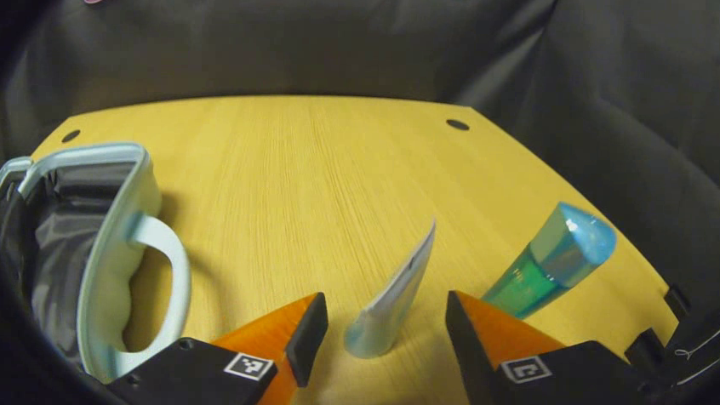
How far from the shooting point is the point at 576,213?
0.101 meters

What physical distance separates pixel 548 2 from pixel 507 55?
25.6 cm

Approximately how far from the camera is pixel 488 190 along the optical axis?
0.350m

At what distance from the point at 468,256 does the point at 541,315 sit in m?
0.103

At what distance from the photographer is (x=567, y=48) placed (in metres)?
0.438

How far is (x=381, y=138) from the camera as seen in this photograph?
1.399 feet

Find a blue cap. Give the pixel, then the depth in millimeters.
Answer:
[554,261], 108 millimeters

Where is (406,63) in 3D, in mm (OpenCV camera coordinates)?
(97, -354, 532)

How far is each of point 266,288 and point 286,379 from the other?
0.135 meters

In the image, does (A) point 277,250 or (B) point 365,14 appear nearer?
(A) point 277,250

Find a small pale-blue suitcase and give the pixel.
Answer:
(103, 257)

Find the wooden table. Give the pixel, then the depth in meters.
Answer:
[324,163], 0.350 meters

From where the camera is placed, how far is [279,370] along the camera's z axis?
77mm

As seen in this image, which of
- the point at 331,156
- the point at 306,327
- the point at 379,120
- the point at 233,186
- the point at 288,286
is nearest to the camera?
the point at 306,327

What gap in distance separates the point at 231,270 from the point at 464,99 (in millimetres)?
694

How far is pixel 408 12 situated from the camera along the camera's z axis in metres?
0.432

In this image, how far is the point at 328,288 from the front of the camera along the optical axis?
0.210m

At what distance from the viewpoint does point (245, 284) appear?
201mm

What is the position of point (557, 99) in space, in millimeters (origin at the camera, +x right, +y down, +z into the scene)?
(508, -301, 520)

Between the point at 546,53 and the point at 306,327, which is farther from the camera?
the point at 546,53

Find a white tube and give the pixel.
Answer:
(392, 291)
